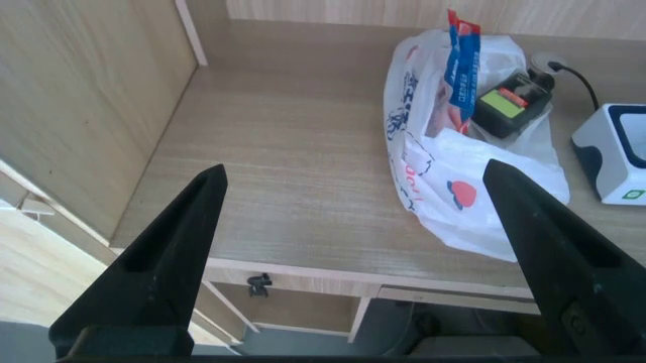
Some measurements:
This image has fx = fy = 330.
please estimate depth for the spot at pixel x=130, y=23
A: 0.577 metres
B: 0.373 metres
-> B
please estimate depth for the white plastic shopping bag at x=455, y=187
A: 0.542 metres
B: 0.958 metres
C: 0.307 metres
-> C
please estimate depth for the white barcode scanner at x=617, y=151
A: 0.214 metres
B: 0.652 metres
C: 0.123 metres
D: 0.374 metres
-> D
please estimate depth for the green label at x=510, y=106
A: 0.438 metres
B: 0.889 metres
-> A
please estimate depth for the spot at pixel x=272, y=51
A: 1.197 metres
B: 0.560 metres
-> B
